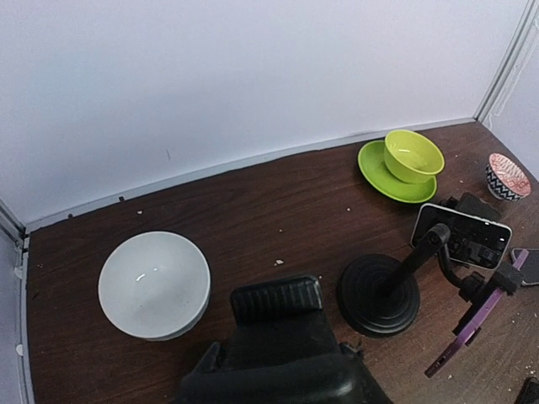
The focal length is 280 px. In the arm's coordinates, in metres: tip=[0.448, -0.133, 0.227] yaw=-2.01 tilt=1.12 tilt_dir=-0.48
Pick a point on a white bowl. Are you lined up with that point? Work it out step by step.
White bowl: at (154, 278)
Spot straight below the gripper: (280, 357)
Gap right in the image ≈ -0.129 m
Gap up in the image ≈ 0.113 m
Image right, in the arm's axes = (cos(yaw), sin(yaw)) = (cos(-2.01), sin(-2.01)) = (-0.425, -0.905)
Image up, in the arm's axes = (-sin(yaw), cos(yaw)) = (0.905, -0.425)
Move = gap right × image right + gap up × image up = -0.129 × (-0.425, -0.905) + 0.113 × (0.905, -0.425) = (0.157, 0.069) m
Goal = tip + move = (0.448, -0.133) + (0.157, 0.069) = (0.605, -0.064) m
Length of the move = √(0.157² + 0.069²) = 0.171 m
Lined up (within 0.02 m)? 0.171 ≥ 0.02, so no
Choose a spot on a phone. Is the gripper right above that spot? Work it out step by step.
Phone: at (480, 240)
Spot straight below the gripper: (280, 357)
Gap right in the image ≈ 0.299 m
Gap up in the image ≈ 0.163 m
Image right, in the arm's axes = (cos(yaw), sin(yaw)) = (cos(-2.01), sin(-2.01)) = (-0.425, -0.905)
Image up, in the arm's axes = (-sin(yaw), cos(yaw)) = (0.905, -0.425)
Move = gap right × image right + gap up × image up = 0.299 × (-0.425, -0.905) + 0.163 × (0.905, -0.425) = (0.020, -0.340) m
Goal = tip + move = (0.448, -0.133) + (0.020, -0.340) = (0.468, -0.473) m
Length of the move = √(0.020² + (-0.340)²) = 0.341 m
Lined up (within 0.02 m)? 0.341 ≥ 0.02, so no
